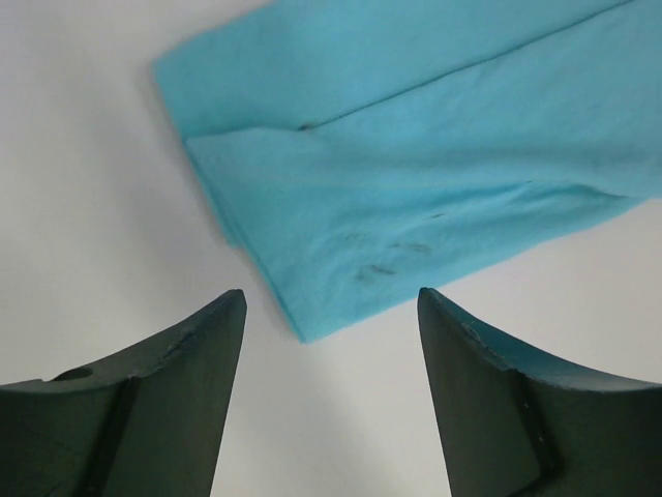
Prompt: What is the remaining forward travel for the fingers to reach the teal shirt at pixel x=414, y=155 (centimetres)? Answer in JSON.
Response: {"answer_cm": 10.5}

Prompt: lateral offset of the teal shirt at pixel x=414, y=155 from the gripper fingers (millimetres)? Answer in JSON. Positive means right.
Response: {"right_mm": 47}

